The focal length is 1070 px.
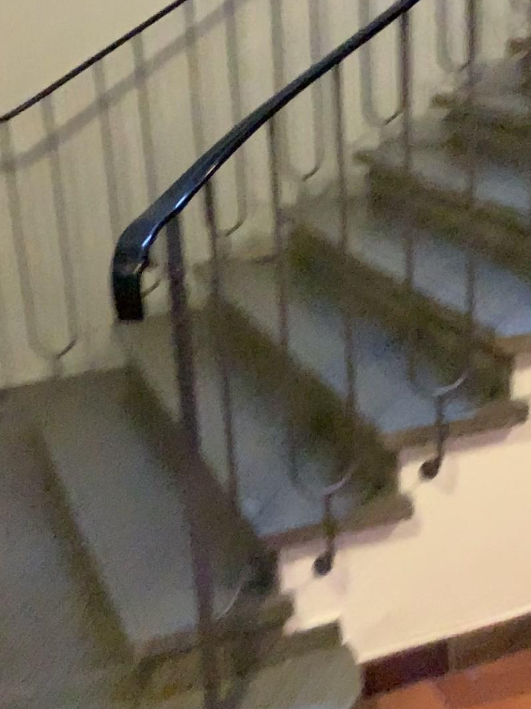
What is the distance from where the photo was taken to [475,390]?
2385mm

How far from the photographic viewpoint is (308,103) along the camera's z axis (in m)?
3.89

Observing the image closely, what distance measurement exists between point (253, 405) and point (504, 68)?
1.83 m

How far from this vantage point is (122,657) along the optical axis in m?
2.37

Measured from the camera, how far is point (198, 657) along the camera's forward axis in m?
2.15

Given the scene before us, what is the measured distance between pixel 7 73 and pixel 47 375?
3.54ft

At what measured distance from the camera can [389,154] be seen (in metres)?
3.84

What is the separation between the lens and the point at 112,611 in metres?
2.41

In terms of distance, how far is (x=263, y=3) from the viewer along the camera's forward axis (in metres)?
3.74

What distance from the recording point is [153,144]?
3.80 m

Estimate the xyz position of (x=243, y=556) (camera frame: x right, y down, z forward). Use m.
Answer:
(-0.04, 0.41, 2.18)

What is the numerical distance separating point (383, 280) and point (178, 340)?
0.82 metres

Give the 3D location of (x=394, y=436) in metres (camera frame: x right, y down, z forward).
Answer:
(0.28, 0.17, 2.32)

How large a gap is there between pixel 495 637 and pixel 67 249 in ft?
6.71

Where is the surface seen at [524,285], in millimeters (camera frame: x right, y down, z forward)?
(598, -160, 2459)

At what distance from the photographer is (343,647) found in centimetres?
238
